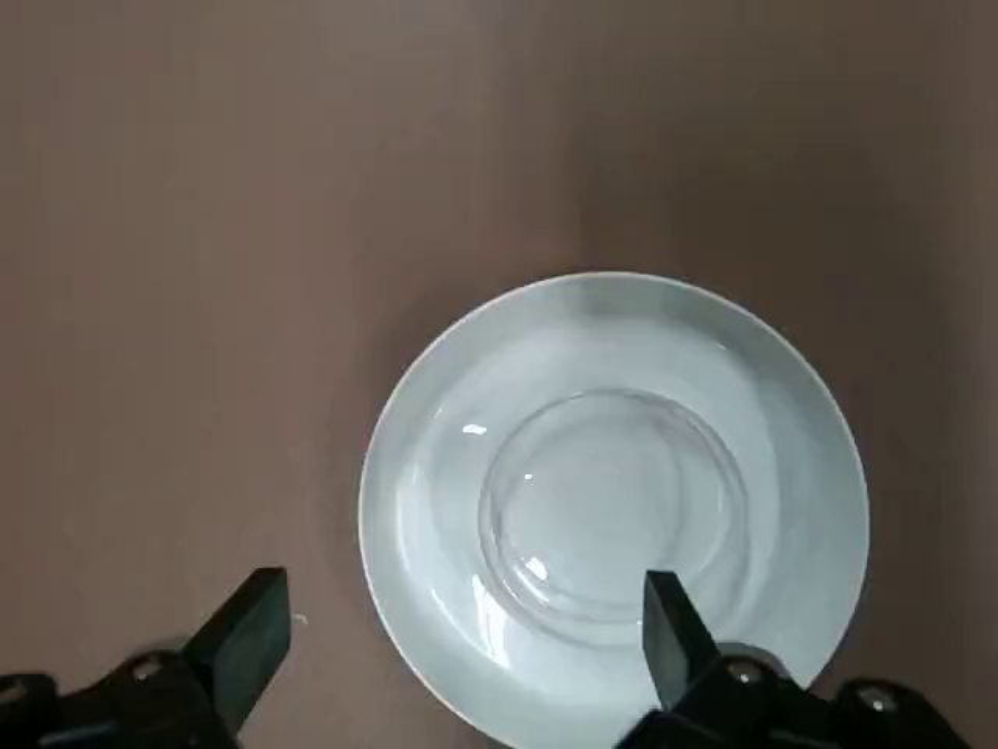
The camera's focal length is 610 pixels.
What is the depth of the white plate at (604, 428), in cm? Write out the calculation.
True size ≈ 18.5 cm
Edges: (368, 580), (847, 428)
Size in pixels = √((847 - 368)² + (580 - 428)²) = 503 px
Depth = focal length · true size / size in pixels = 610 · 18.5 / 503 = 22.4 cm
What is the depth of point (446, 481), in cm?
23.7
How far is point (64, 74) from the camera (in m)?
0.26
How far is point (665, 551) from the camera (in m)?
0.23
